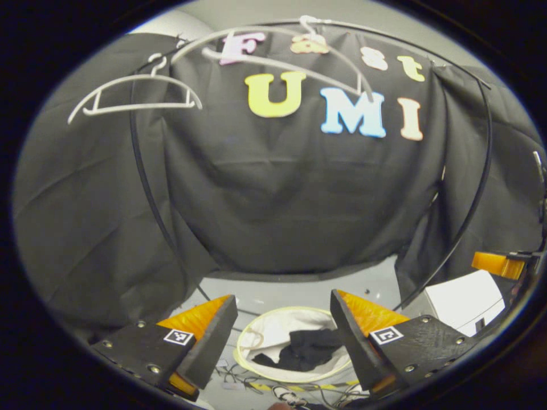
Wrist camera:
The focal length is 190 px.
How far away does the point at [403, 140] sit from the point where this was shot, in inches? Approx. 30.5 inches.
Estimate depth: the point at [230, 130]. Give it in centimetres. Approx. 85.4 centimetres.
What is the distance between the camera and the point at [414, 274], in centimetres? Approx. 99.4 centimetres.
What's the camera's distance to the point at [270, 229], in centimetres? Approx. 105.7 centimetres.
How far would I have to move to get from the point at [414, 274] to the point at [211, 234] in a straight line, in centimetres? Approx. 153.7 centimetres.
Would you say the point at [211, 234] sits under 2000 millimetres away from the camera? Yes.
